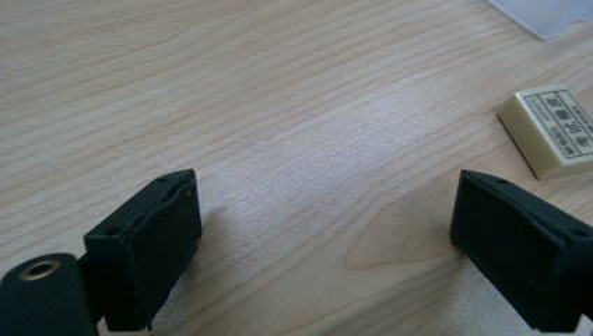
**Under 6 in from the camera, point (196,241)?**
Yep.

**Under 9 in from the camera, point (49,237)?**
Yep.

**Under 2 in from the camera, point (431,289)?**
Nope.

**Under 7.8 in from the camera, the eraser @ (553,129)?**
Yep.

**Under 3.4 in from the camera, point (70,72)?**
Nope.

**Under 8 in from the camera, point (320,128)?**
Yep.

